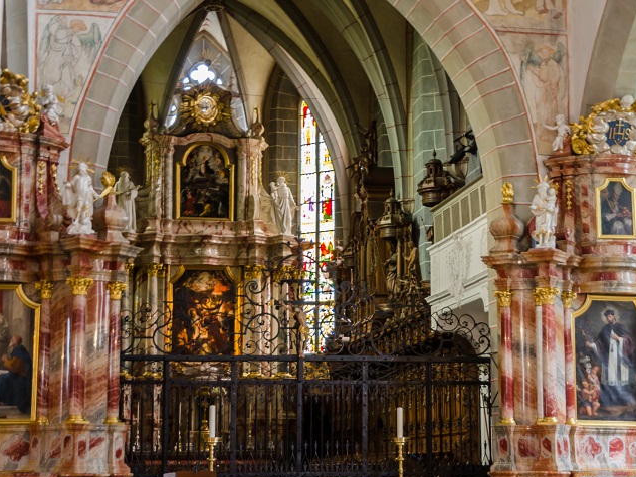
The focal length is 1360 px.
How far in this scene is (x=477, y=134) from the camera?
15992 millimetres

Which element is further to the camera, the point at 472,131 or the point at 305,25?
the point at 305,25

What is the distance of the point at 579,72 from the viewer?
1563 centimetres

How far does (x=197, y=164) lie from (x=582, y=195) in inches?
476

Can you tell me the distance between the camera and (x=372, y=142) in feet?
80.2

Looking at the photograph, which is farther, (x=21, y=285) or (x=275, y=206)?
(x=275, y=206)

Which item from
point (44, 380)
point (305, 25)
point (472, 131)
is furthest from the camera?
point (305, 25)

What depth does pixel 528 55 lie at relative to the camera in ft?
51.9

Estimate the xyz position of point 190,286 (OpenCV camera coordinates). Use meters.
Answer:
(-2.35, 0.89, 25.19)

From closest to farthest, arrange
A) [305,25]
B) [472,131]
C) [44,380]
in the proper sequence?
[44,380] → [472,131] → [305,25]

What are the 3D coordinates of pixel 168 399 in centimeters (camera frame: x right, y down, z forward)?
(-159, 170, 1449)

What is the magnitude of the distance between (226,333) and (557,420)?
11304 millimetres

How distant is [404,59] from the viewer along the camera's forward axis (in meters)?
21.8

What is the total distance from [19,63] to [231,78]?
45.3 ft

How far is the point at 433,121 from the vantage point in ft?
69.7

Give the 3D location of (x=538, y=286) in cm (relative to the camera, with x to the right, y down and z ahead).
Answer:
(237, 52, 1460)

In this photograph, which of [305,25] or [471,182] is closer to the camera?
[471,182]

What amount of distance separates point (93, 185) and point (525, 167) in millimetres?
4837

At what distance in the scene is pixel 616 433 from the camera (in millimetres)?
14637

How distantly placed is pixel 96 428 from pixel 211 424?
4.89 feet

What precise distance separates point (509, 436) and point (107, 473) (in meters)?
4.24

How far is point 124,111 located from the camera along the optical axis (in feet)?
90.5

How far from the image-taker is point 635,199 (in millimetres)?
15092
